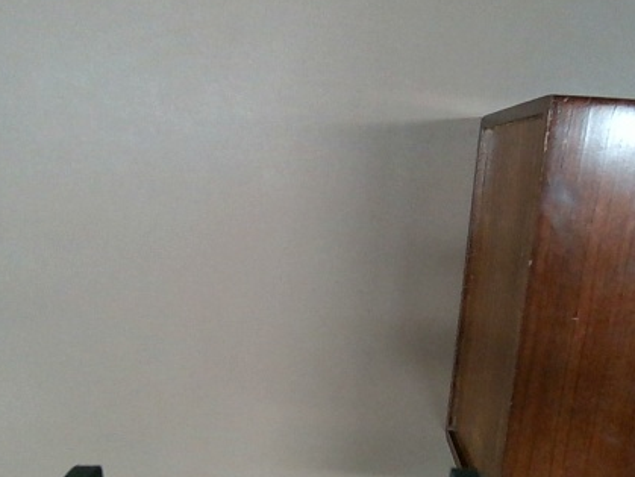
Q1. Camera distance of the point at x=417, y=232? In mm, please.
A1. 622 millimeters

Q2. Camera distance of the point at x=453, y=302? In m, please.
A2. 0.629 meters

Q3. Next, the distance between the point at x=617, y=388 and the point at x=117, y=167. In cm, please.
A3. 51.4 centimeters

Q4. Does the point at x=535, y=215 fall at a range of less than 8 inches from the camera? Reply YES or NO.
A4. NO

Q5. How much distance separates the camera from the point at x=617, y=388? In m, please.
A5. 0.416 meters

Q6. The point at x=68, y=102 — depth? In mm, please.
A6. 624 millimeters

